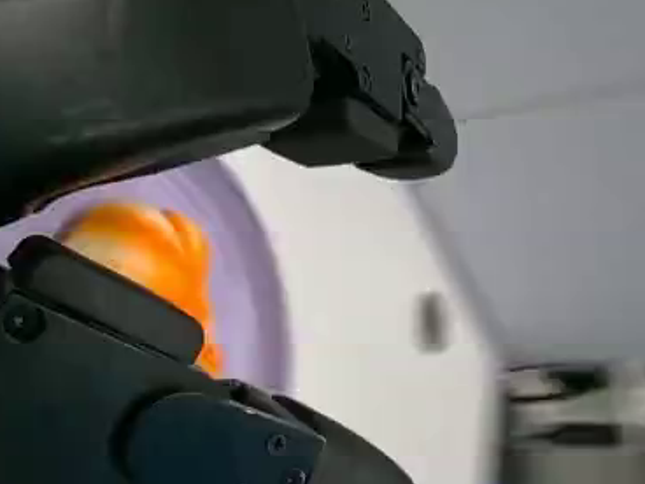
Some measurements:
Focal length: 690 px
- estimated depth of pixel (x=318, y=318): 44 centimetres
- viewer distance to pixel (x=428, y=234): 61 centimetres
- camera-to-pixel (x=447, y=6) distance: 45 centimetres
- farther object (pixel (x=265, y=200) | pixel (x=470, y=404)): Pixel (x=470, y=404)
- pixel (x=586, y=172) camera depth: 53 centimetres
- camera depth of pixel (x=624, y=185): 53 centimetres
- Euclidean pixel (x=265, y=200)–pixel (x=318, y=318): 8 centimetres
